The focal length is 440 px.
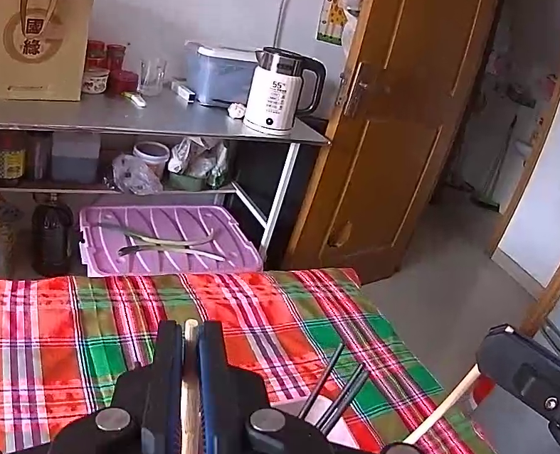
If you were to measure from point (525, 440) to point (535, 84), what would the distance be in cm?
340.9

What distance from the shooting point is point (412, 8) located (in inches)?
51.13

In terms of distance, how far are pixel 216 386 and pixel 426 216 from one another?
325.6 cm

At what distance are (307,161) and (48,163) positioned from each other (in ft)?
2.85

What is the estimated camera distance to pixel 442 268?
252.1 cm

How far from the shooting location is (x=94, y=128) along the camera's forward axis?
0.98 m

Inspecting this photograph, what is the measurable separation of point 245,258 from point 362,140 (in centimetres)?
57.8

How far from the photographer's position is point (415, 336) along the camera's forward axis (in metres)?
1.89

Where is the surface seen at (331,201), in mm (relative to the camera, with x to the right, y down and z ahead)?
(189, -91, 1580)

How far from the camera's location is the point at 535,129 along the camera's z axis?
11.360 ft

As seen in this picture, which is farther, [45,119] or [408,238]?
[408,238]

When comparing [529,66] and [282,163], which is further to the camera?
[529,66]

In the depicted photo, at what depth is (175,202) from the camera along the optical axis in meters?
1.57

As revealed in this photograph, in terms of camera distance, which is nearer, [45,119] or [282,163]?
[45,119]

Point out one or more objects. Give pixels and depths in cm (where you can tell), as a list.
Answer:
- steel desk (112, 116): 107.5 cm
- white electric kettle (280, 92): 120.1 cm
- pale wooden chopstick (188, 440)

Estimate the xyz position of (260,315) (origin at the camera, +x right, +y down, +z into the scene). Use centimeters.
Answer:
(-2.5, 12.1, 59.5)

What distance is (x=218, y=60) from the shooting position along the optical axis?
1305 millimetres

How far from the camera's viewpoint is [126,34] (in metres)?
1.30
